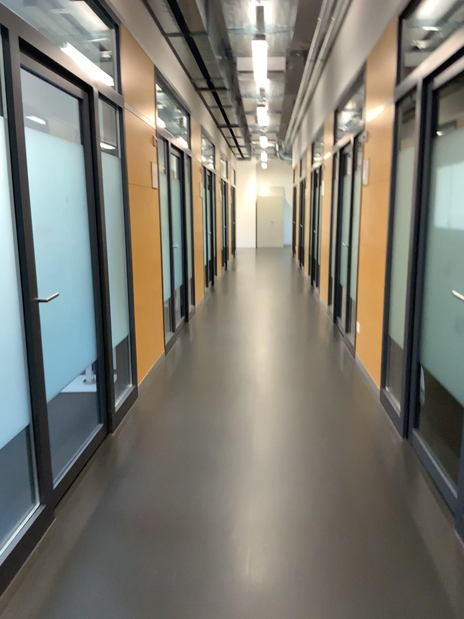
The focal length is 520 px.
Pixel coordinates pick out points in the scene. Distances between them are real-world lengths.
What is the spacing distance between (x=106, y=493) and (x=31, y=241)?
4.26 feet

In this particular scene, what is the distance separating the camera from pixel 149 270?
405 cm

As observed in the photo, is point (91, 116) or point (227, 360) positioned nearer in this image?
point (91, 116)

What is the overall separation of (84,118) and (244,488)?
220 cm

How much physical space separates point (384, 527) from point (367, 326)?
1981mm

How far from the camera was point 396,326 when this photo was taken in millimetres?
3557

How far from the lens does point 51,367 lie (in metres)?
2.40

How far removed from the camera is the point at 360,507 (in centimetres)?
244

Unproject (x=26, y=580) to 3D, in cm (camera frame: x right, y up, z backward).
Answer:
(-80, -105, -199)

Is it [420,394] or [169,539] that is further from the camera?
[420,394]

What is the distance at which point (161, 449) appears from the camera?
3.05 m

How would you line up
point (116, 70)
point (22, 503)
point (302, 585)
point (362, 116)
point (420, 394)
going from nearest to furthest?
point (302, 585) → point (22, 503) → point (116, 70) → point (420, 394) → point (362, 116)

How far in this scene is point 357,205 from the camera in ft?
14.7

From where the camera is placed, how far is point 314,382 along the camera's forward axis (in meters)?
4.20

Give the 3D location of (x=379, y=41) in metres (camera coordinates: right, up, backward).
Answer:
(1.14, 2.07, -4.02)

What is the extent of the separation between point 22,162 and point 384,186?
2.57m

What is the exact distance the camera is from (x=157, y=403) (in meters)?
3.79

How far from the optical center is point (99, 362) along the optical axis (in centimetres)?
313

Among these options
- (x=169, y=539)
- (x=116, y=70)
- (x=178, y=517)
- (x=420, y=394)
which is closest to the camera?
(x=169, y=539)

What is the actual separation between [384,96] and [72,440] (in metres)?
3.33

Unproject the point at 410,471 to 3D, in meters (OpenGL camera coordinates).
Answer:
(0.96, -0.88, -2.79)

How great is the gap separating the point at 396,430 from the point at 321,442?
0.54 meters

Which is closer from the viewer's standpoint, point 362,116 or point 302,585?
point 302,585
